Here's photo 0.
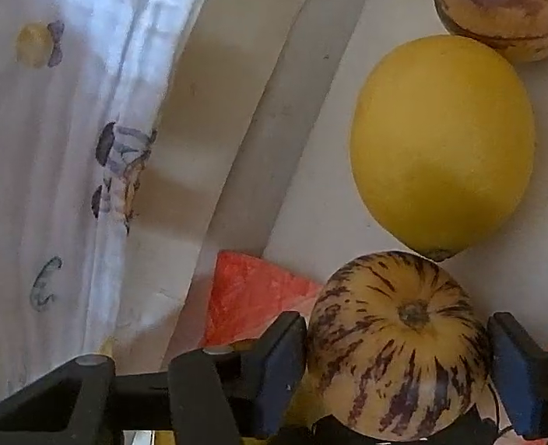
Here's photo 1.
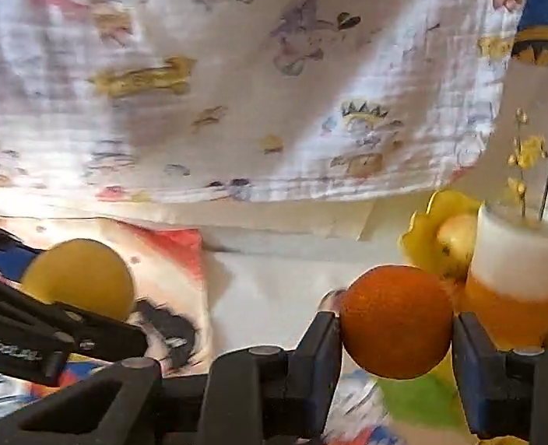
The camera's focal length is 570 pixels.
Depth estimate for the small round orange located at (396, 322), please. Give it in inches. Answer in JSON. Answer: {"answer_in": 4.9}
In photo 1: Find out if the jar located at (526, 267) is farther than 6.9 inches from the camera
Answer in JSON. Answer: {"answer": true}
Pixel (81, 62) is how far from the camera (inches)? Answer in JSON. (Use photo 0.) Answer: {"answer_in": 7.3}
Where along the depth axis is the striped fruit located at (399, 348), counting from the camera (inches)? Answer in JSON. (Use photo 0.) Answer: {"answer_in": 4.9}
